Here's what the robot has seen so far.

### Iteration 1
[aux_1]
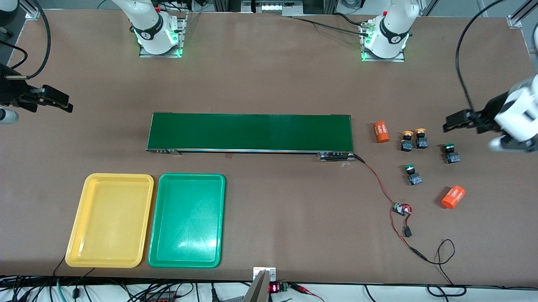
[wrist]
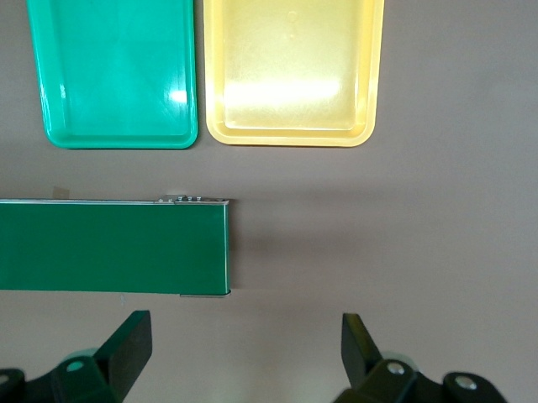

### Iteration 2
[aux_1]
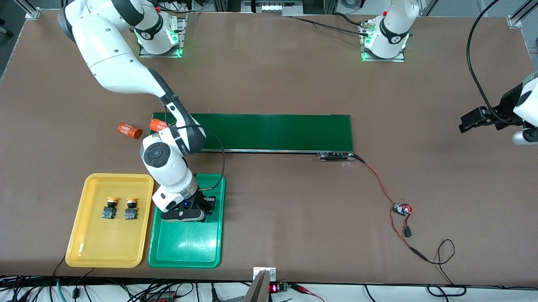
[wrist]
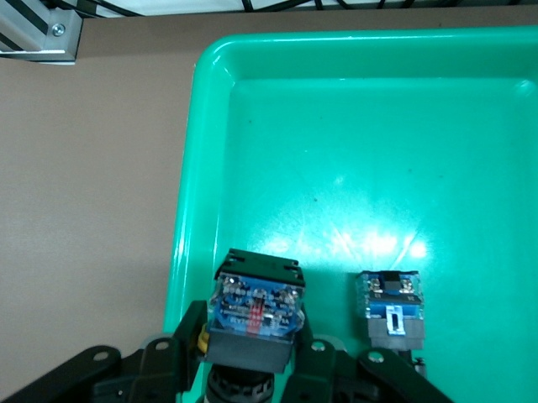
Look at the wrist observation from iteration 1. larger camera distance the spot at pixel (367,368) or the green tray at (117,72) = green tray at (117,72)
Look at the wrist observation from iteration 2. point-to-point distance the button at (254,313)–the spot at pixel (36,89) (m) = 0.278
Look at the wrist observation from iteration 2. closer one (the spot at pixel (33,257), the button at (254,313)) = button at (254,313)
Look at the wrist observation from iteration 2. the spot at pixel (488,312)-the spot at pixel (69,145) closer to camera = spot at pixel (488,312)
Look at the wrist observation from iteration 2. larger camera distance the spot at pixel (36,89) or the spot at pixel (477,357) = spot at pixel (36,89)
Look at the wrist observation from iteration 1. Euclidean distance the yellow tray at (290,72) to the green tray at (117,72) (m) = 0.282
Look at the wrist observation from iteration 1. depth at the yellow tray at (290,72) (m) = 0.522
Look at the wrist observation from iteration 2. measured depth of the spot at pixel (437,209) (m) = 0.211
